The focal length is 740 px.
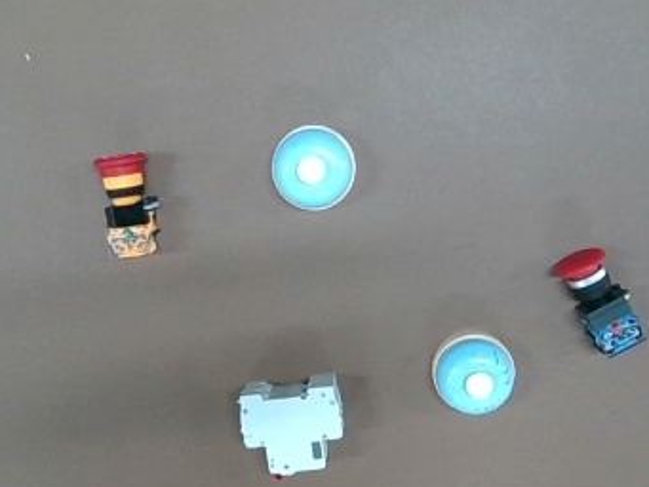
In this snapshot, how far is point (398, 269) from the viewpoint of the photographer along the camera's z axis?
22.83 inches

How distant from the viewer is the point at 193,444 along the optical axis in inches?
23.89

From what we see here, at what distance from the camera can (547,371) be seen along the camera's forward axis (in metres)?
0.58

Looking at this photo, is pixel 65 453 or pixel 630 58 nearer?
pixel 630 58

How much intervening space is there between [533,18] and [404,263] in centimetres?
20.7

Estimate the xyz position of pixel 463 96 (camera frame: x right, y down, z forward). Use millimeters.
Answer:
(105, -111, 560)

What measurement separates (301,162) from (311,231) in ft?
0.22

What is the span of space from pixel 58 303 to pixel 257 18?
0.28 m

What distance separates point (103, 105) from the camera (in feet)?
1.89

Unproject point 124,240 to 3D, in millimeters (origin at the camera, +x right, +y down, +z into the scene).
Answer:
(-151, -2, 559)

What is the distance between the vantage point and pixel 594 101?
55.5 centimetres

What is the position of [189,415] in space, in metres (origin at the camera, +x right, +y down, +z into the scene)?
(-0.111, 0.142, 0.604)

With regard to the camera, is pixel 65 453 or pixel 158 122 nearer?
pixel 158 122

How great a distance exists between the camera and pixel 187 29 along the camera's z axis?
0.56m

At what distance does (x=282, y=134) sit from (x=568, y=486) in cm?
36.8

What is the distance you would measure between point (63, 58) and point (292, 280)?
0.805ft

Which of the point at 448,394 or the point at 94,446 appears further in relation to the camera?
the point at 94,446

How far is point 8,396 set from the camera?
610 mm

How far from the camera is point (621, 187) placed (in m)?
0.56

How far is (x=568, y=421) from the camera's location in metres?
0.59

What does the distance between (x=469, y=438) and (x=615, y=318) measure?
152 millimetres
